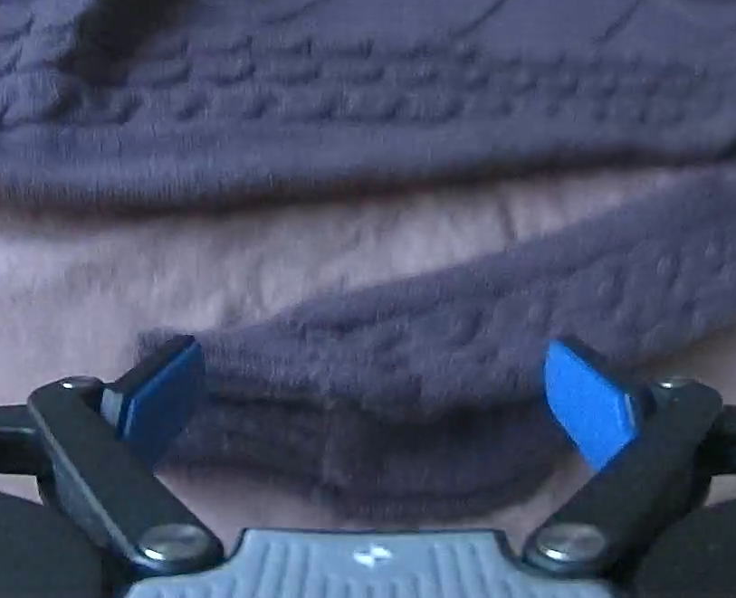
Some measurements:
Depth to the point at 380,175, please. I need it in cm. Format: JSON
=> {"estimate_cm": 31.8}
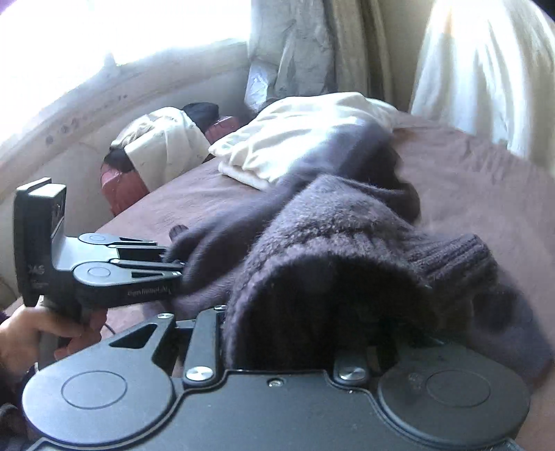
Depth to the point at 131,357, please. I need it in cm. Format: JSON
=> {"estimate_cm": 5.7}
